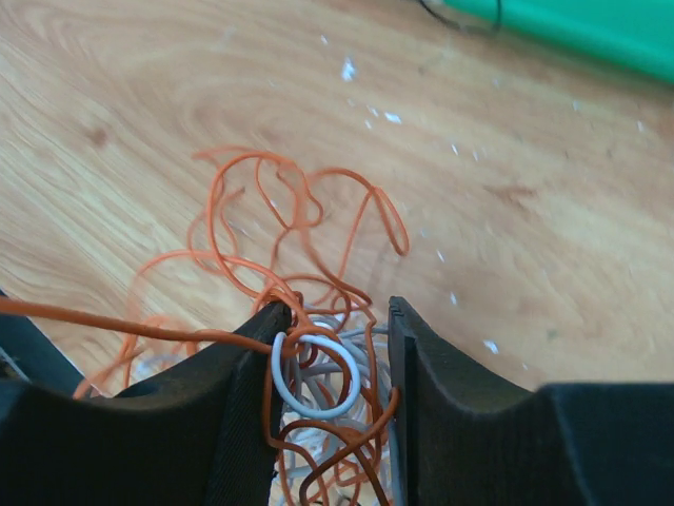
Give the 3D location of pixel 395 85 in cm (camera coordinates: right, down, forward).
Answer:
(3.2, -9.0, 24.1)

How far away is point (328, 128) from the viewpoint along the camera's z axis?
249 millimetres

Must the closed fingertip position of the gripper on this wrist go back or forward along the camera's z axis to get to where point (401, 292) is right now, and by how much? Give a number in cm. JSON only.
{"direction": "forward", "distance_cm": 6.4}

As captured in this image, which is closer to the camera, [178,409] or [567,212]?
[178,409]

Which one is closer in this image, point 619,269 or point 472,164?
point 619,269

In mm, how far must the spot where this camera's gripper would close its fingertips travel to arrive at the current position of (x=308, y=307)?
77

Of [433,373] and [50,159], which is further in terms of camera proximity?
[50,159]

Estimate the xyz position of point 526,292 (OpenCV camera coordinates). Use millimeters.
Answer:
(83, 17, 195)

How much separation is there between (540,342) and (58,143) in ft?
1.065

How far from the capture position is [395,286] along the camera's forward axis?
0.705ft

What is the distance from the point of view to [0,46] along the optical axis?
1.196ft

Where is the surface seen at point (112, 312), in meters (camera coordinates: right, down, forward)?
(-0.129, 0.034, 0.265)

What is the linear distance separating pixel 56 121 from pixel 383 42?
23.4 centimetres

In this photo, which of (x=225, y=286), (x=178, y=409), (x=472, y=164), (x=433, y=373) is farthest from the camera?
(x=225, y=286)

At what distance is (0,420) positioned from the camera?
0.111 ft

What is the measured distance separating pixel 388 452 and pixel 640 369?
0.108 meters

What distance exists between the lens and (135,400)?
6.6cm

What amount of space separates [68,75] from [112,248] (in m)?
0.146

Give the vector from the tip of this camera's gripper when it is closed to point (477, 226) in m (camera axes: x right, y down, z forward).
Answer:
(0.064, -0.031, 0.059)

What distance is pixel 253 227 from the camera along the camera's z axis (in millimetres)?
249

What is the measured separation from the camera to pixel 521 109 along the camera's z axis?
21.6 cm

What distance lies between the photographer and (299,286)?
0.231 m

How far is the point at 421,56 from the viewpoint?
24.1 cm

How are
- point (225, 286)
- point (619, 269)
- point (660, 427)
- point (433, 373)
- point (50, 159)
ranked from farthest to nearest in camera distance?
point (50, 159) > point (225, 286) > point (619, 269) > point (433, 373) > point (660, 427)

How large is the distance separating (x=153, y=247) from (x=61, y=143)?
11.7 centimetres

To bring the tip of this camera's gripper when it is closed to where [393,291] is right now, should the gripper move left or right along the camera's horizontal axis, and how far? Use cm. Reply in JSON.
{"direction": "right", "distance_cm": 2.5}

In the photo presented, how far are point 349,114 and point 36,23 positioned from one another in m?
0.283
